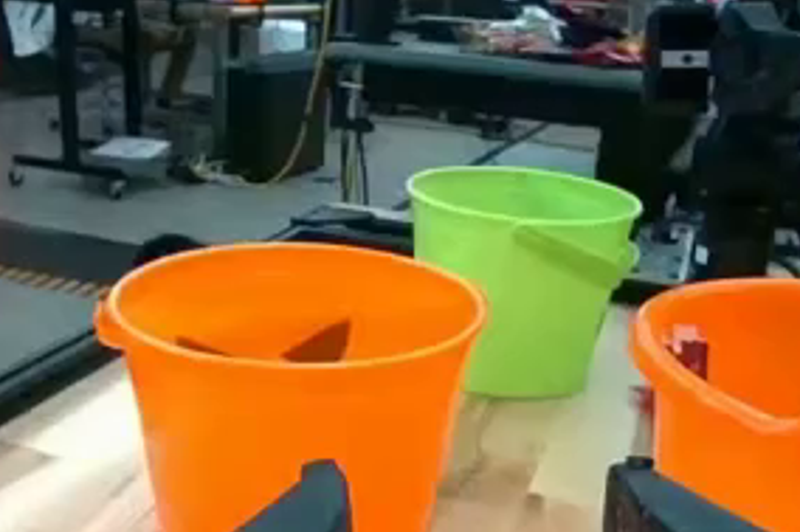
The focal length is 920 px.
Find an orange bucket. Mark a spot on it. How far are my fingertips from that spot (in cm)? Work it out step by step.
Where the fingertips would meet: pixel (484, 502), depth ≈ 11.0 cm
Orange bucket: pixel (226, 308), depth ≈ 41.7 cm
Ahead = object depth − fingertip depth = 41.7 − 11.0 = 30.7 cm
Right of the fingertips ≈ -8.9 cm
Down from the fingertips ≈ -3.5 cm
Distance = √(ahead² + right² + down²) = √(30.7² + (-8.9)² + (-3.5)²) = 32.2 cm
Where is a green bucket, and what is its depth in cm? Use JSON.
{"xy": [519, 226], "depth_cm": 51.0}
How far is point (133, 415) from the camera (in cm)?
50.1
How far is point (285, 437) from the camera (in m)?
0.31
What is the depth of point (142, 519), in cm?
41.2
